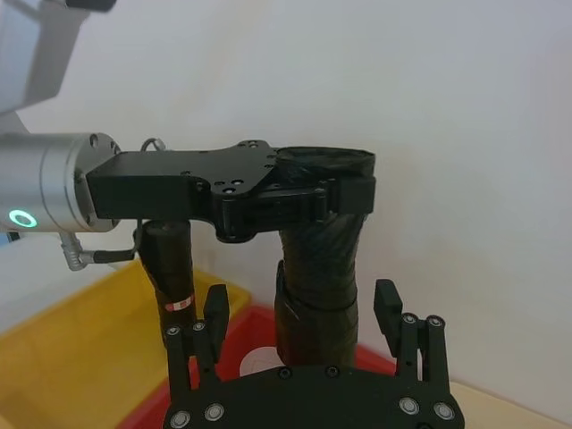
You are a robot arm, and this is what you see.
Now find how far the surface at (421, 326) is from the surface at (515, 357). 19.6 cm
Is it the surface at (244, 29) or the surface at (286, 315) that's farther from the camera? the surface at (244, 29)
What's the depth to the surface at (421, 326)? 14.8 cm
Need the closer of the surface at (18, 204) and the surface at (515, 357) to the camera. the surface at (18, 204)
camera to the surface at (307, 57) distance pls 29.0 cm
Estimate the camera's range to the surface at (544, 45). 21.1 cm
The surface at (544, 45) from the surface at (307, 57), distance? 16.2 cm
